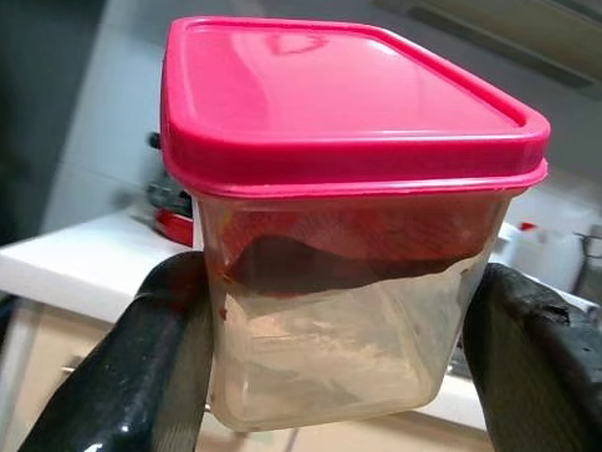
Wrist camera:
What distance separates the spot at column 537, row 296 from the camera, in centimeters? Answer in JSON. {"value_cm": 7.9}
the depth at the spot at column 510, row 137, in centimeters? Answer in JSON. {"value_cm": 7.0}
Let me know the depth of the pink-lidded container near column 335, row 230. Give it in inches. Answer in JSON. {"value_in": 2.9}
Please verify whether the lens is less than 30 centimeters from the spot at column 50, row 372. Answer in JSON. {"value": false}
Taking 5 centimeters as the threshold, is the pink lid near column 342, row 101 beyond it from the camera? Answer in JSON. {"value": true}
